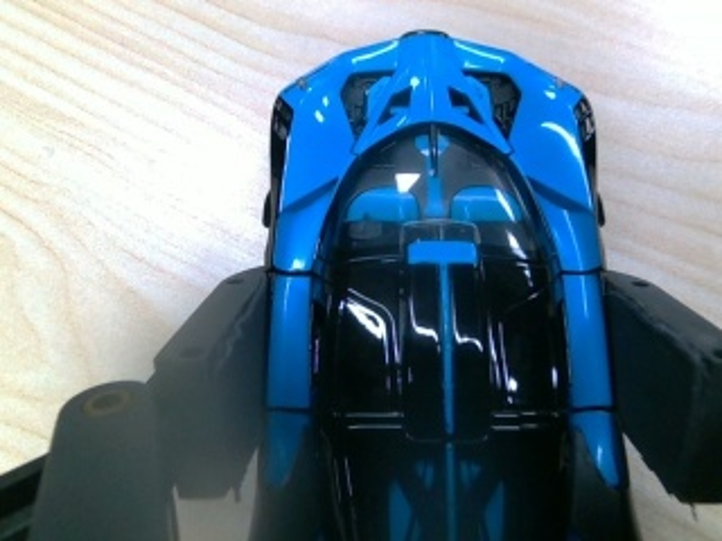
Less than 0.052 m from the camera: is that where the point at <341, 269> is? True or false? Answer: false
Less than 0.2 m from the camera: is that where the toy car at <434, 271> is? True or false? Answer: true
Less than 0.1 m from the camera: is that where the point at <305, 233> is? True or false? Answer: true
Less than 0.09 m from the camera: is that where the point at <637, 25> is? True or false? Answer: false
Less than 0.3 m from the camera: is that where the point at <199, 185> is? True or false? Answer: true
